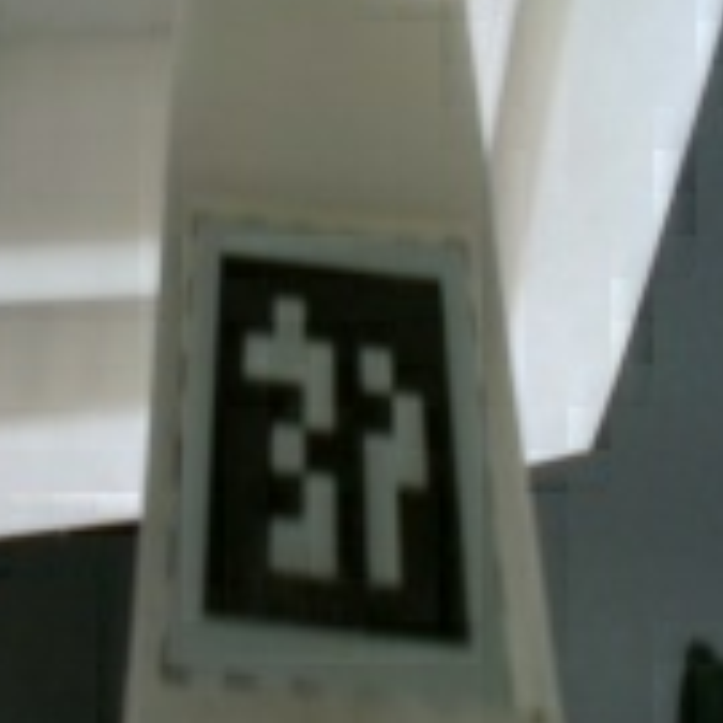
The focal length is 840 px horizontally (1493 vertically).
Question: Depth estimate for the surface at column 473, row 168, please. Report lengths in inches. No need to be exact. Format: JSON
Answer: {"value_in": 3}

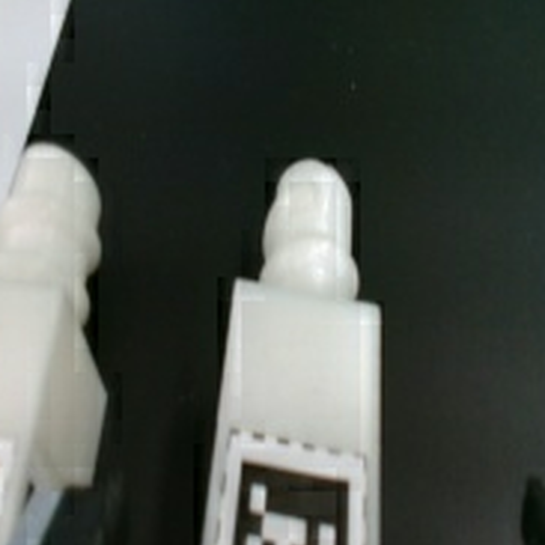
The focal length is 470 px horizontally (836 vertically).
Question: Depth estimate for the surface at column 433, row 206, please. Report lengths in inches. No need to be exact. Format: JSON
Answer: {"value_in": 6}

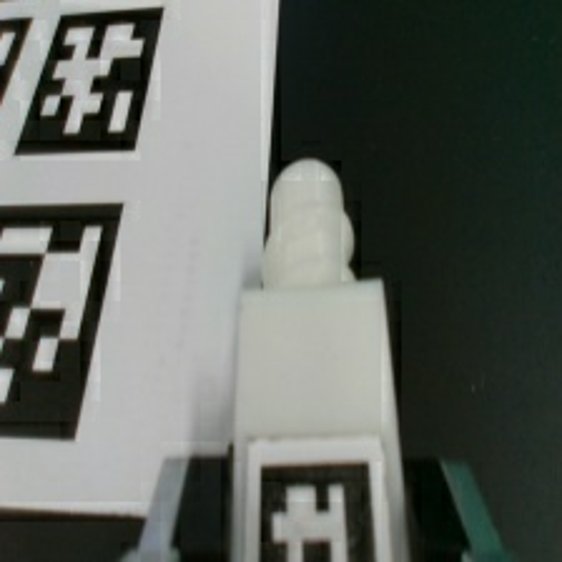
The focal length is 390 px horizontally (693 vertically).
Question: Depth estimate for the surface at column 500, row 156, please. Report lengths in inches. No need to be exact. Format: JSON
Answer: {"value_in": 5}

